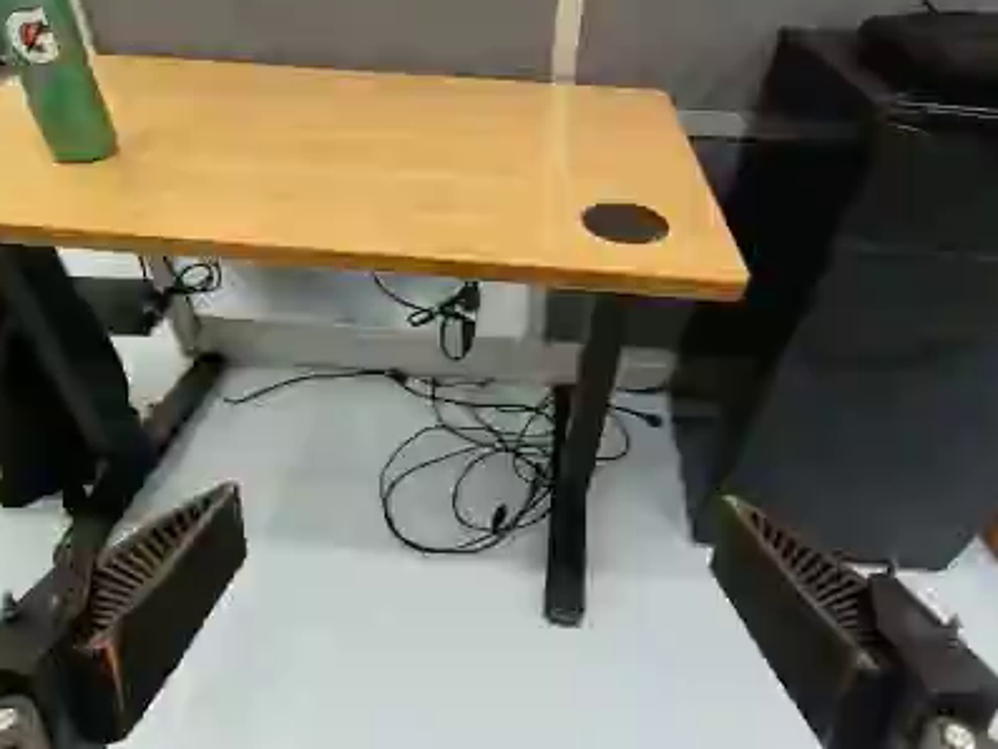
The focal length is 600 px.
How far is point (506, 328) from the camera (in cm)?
136.4
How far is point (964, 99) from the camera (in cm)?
66.3
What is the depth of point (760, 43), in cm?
99.7
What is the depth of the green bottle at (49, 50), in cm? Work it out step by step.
True size ≈ 8.2 cm
Edge pixels: (12, 67), (81, 37)
Apparent size = sqrt((81 - 12)^2 + (67 - 37)^2) = 75 px
Distance from the camera = focal length * true size / apparent size = 600 * 8.2 / 75 = 65.6 cm
